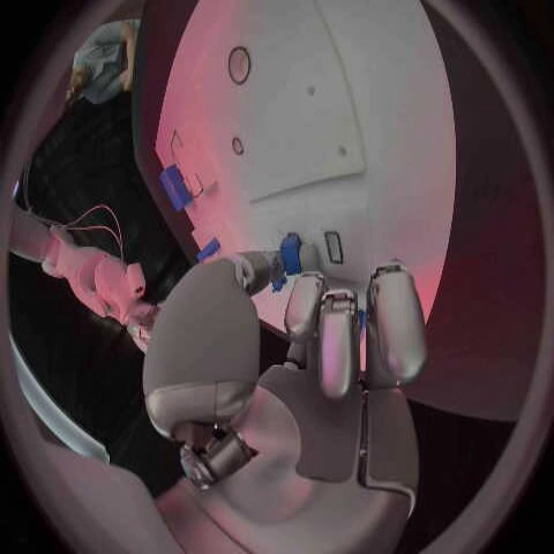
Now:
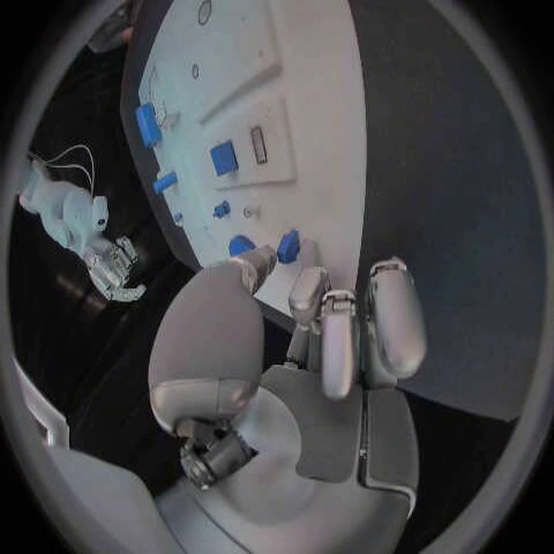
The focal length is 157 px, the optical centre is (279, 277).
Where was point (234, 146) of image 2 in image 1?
[302, 237]
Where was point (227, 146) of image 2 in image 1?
[295, 240]
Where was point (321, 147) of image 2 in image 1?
[403, 257]
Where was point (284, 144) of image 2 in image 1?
[366, 251]
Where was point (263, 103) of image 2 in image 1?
[342, 204]
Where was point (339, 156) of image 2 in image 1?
[419, 266]
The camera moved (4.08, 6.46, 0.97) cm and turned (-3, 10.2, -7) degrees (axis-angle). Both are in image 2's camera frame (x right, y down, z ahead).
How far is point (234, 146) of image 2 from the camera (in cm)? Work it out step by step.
Same point in image 1: (302, 237)
Lens distortion: too large to triangulate
Depth by eye ≈ 12.4 cm
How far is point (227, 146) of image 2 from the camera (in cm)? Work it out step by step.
Same point in image 1: (295, 240)
Lens distortion: too large to triangulate
Depth by eye ≈ 12.0 cm
